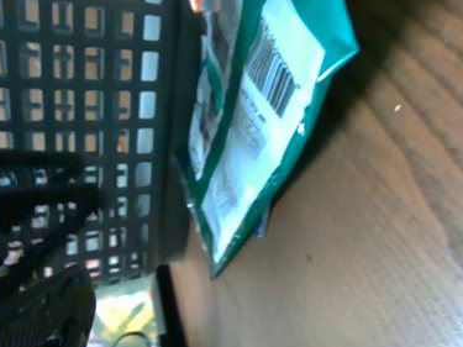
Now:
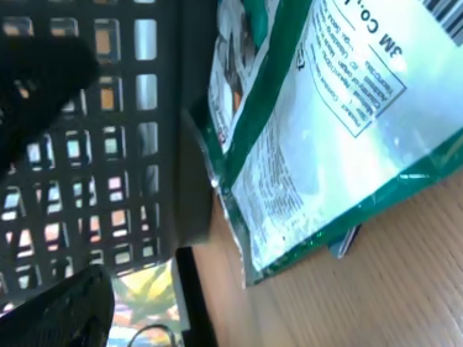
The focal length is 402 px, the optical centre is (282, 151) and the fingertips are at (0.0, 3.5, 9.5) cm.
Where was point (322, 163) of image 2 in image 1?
[243, 174]
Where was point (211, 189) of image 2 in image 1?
[188, 213]
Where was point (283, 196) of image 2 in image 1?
[227, 198]
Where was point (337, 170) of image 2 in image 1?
[250, 177]
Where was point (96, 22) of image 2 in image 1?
[115, 92]
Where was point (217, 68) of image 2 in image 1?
[195, 122]
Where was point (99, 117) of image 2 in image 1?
[112, 156]
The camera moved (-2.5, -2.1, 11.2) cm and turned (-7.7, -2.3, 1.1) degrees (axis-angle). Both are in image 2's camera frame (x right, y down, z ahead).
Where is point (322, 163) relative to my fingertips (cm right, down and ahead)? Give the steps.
In image 1: (243, 174)
Lens distortion: small
Corrected for the turn = (243, 174) rotated by (7.7, 2.3, -1.1) degrees = (259, 120)
Disparity in x = 259 - 322 = -63 px
Pixels from centre = 259 - 282 = -23 px
Depth = (focal length * move right - pixels from centre * move ahead) / disparity = (402 * (-2.5) - (-23) * 11.2) / (-63) = (-1005 - (-257.6)) / (-63) = -747.4 / (-63) = 11.9 cm
Right of the camera = (x - centre x) * depth / focal length = (322 - 282) * 11.9 / 402 = 1.2 cm
Down from the camera = (y - centre y) * depth / focal length = (163 - 151) * 11.9 / 402 = 0.4 cm
Offset = (right, down, depth) - fingertips = (1.2, 0.4, 11.9) - (0.0, 3.5, 9.5) = (1.2, -3.1, 2.4) cm
Between the fingers? no
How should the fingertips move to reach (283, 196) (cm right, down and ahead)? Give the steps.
In image 1: (227, 198)
Lens distortion: small
Corrected for the turn = (227, 198) rotated by (7.7, 2.3, -1.1) degrees = (244, 145)
Disparity in y = 145 - 196 = -51 px
Pixels from centre = 145 - 151 = -6 px
Depth = (focal length * move down - pixels from centre * move ahead) / disparity = (402 * (-2.1) - (-6) * 11.2) / (-51) = (-844.2 - (-67.2)) / (-51) = -777 / (-51) = 15.2 cm
Right of the camera = (x - centre x) * depth / focal length = (283 - 282) * 15.2 / 402 = 0.0 cm
Down from the camera = (y - centre y) * depth / focal length = (196 - 151) * 15.2 / 402 = 1.7 cm
Offset = (right, down, depth) - fingertips = (0.0, 1.7, 15.2) - (0.0, 3.5, 9.5) = (0.0, -1.8, 5.7) cm
Between the fingers? no
